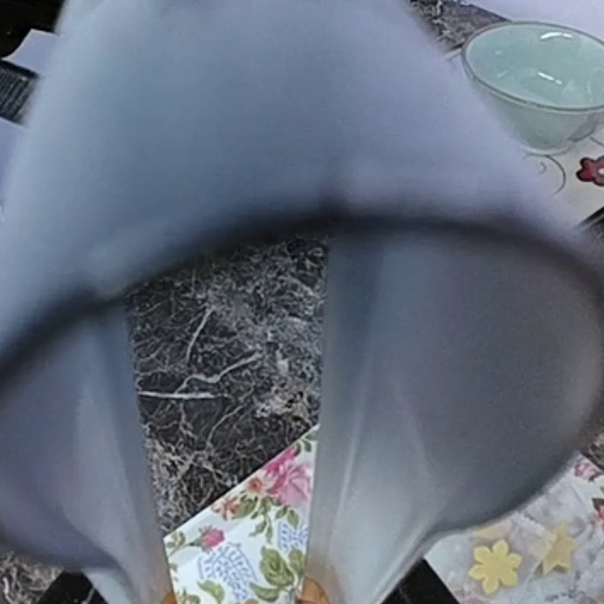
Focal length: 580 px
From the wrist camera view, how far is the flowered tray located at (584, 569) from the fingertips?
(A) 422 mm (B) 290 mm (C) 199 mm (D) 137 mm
(C) 199 mm
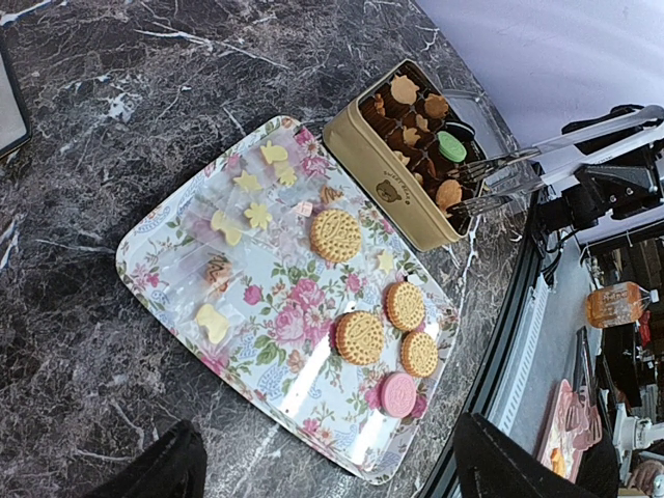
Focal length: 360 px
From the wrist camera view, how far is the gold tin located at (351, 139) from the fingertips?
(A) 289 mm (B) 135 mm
(A) 289 mm
